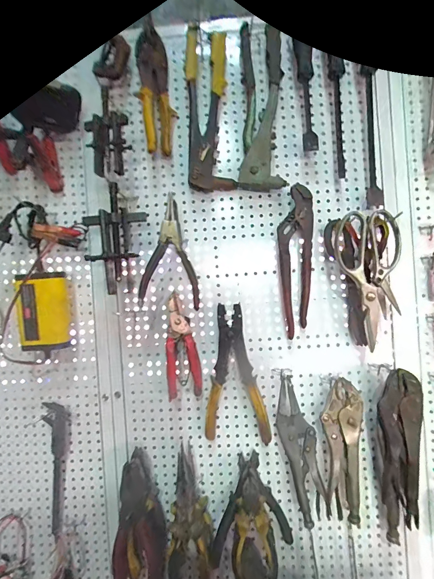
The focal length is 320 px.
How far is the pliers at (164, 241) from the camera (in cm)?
48.4
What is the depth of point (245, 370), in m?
0.510
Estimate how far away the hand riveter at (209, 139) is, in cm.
51.5
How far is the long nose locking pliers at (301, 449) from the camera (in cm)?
46.5
